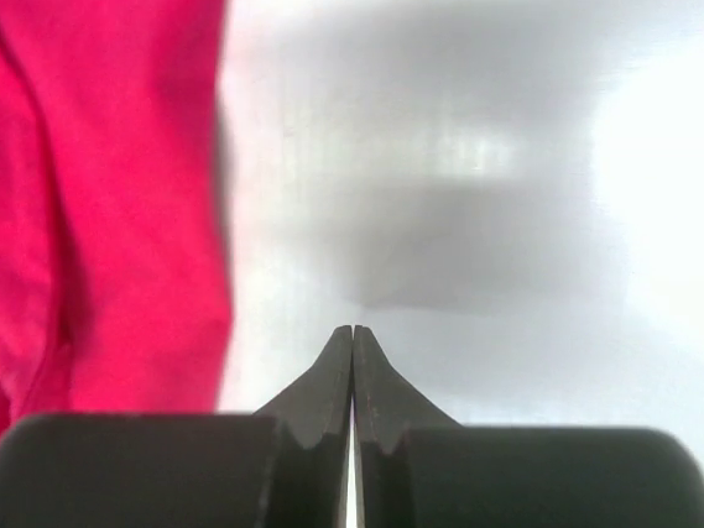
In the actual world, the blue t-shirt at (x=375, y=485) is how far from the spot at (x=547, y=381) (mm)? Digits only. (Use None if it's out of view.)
None
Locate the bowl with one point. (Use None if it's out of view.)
None
